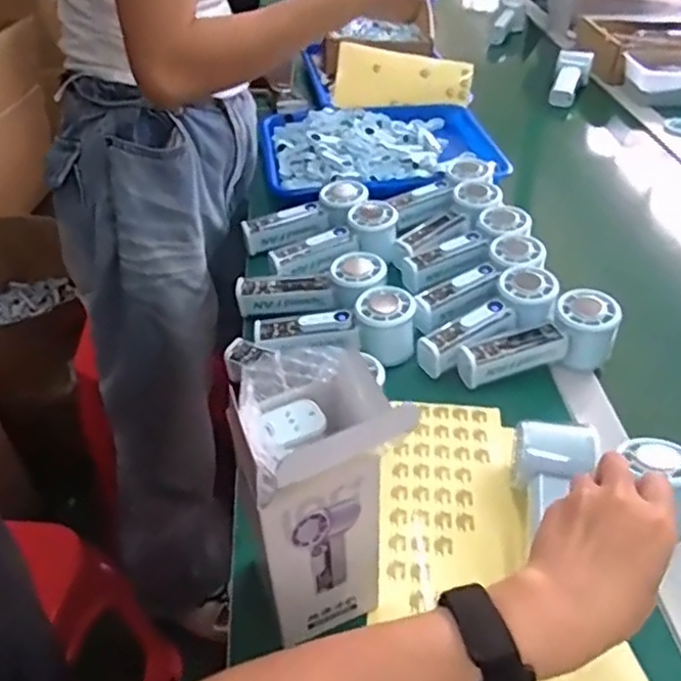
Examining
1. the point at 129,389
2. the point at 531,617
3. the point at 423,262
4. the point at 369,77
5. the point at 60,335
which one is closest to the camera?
the point at 531,617

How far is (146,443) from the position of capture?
3.079ft

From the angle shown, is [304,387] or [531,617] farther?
[304,387]

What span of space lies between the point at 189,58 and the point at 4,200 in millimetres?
1169

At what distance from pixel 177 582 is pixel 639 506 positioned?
31.79 inches

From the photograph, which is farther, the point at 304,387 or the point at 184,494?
the point at 184,494

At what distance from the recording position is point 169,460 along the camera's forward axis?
0.935 metres

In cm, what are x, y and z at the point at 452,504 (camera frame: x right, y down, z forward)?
(8.8, 12.9, 51.1)

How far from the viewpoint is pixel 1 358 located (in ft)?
3.704

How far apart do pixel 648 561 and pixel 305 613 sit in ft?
0.676

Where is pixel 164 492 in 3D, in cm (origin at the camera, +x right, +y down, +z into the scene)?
(-26.2, 22.5, 97.2)

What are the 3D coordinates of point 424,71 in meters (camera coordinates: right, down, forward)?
(0.134, -0.428, 1.021)

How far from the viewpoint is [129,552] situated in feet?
3.422

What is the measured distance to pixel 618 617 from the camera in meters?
0.353

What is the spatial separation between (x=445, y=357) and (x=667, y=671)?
29.6 cm

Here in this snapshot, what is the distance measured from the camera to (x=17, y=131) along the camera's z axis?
1526mm

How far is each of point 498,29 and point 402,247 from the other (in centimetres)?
88.0

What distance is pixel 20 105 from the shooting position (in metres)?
1.524

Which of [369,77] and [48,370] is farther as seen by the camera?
[48,370]

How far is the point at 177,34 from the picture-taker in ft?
1.880

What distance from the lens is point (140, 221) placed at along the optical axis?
2.386ft

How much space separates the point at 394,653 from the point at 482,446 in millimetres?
261

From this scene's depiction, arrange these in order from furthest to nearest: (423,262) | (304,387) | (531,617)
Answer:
(423,262), (304,387), (531,617)
